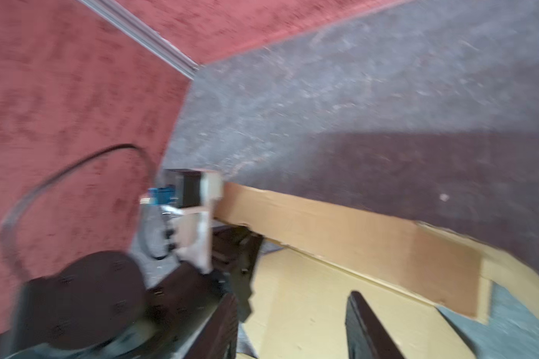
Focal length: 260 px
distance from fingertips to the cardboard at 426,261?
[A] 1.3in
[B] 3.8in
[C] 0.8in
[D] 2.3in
B
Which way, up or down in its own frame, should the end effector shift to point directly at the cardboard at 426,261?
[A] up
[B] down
B
